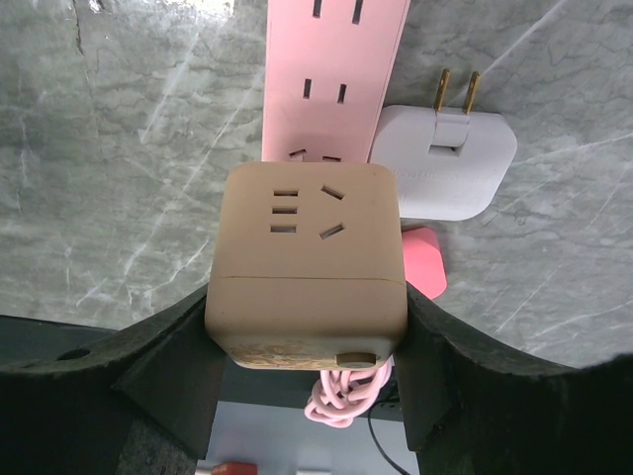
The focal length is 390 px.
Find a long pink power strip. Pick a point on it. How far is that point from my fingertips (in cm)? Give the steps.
Where the fingertips would meet: pixel (309, 284), depth: about 14.9 cm
Long pink power strip: pixel (330, 48), depth: about 13.0 cm
Forward = object depth - fingertip depth = 13.0 - 14.9 = -1.9 cm
Right of the fingertips: about 0.8 cm
Down from the fingertips: about -8.1 cm
Distance = sqrt(forward^2 + right^2 + down^2) = sqrt((-1.9)^2 + 0.8^2 + (-8.1)^2) = 8.4 cm
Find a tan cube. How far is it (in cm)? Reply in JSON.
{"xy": [309, 286], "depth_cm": 10.6}
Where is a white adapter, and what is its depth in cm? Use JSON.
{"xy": [449, 157], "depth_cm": 17.5}
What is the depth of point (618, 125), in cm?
18.0
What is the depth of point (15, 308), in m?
0.30
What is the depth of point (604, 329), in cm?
31.3
